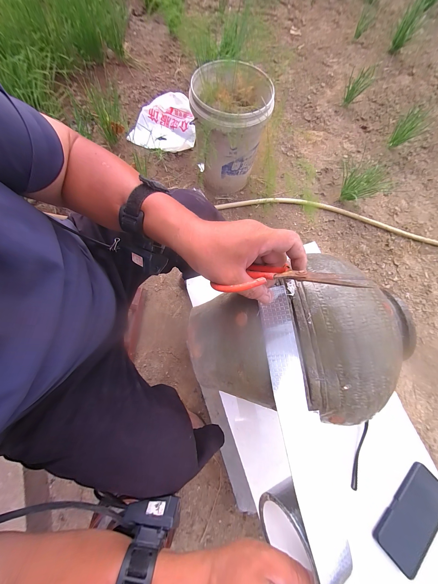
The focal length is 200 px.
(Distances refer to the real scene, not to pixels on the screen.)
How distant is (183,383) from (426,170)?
1.69 metres

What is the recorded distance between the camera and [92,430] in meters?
0.28

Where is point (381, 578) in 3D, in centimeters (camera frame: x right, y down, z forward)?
(27.8, 49.1, 33.6)

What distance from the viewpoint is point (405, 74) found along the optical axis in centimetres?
129.5

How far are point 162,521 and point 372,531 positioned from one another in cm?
39.3

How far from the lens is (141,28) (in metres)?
1.31

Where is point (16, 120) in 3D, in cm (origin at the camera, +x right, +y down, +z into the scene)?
(-19.1, -16.2, 18.5)

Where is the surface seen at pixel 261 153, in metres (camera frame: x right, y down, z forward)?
(0.223, -0.725, 1.030)

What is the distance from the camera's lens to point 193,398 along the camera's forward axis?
0.73 m

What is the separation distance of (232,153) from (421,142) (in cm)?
120.3

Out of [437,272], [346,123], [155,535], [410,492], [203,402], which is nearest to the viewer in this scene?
[155,535]

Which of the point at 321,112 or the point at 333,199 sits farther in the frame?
the point at 321,112

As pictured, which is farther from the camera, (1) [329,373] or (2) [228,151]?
(2) [228,151]

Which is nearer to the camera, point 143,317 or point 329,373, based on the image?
point 329,373

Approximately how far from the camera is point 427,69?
4.296ft

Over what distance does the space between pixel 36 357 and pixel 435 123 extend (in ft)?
6.72

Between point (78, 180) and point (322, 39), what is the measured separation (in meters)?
2.09

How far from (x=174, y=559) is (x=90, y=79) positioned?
169.2 centimetres

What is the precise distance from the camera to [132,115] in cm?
110.9

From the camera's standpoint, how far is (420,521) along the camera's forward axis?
35.6 cm

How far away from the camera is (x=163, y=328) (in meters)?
0.78

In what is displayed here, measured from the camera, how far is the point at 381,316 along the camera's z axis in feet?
0.70

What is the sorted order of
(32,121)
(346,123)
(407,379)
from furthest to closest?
(346,123), (407,379), (32,121)
